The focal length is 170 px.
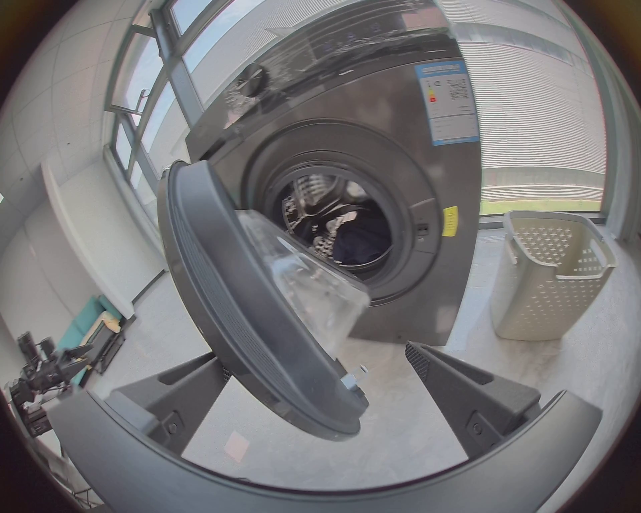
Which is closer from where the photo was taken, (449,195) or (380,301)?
(449,195)

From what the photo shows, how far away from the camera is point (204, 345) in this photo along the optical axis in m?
0.894

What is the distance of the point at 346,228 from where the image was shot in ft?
1.843

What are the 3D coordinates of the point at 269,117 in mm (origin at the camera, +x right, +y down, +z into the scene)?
(-84, -228, 231)

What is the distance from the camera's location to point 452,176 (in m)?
0.196

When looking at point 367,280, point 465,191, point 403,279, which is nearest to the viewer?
point 465,191

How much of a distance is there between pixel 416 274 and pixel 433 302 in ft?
0.333

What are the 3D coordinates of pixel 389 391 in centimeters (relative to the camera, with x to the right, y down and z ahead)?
(21.4, 42.9, 43.7)

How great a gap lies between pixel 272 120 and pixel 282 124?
0.019 m

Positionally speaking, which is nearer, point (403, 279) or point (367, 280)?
point (403, 279)

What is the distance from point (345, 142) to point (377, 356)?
25.16 inches

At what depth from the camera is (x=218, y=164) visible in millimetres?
334

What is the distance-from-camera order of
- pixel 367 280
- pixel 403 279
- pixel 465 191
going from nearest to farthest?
1. pixel 465 191
2. pixel 403 279
3. pixel 367 280

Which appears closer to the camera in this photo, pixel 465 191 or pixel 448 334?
pixel 465 191

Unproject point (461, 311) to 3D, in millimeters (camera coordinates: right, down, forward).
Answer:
(541, 215, 537)

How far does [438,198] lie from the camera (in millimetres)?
225

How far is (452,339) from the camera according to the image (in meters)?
0.479

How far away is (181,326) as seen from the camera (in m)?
1.158

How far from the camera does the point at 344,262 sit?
1.726 ft

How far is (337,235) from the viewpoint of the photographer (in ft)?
1.861

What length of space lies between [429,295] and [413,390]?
33.5 cm

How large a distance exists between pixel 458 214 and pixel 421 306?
24.5 cm

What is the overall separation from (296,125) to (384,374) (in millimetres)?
700
